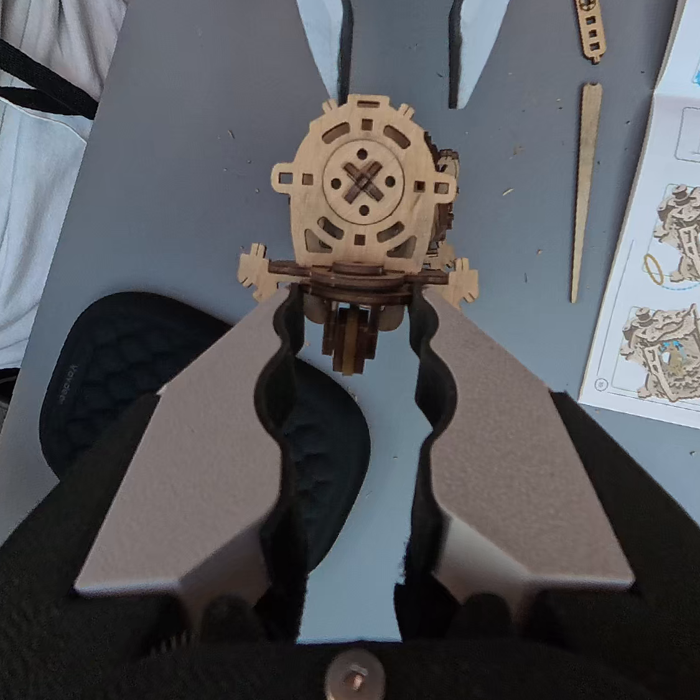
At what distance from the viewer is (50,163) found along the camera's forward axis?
30.1cm

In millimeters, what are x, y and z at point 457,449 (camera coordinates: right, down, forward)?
(18, 16, 82)

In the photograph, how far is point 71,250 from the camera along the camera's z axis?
296mm

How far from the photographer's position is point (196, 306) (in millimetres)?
286

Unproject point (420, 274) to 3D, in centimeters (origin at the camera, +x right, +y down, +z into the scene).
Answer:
(2.1, -2.3, 14.7)

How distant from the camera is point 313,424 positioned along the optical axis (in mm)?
261

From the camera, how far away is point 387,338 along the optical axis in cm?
26.7

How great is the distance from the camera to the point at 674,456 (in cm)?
24.6

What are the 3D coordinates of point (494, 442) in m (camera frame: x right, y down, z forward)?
(0.024, 0.015, 0.083)

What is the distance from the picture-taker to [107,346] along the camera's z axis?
27.7 cm

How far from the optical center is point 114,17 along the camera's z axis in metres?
0.312

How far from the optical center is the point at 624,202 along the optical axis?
237mm
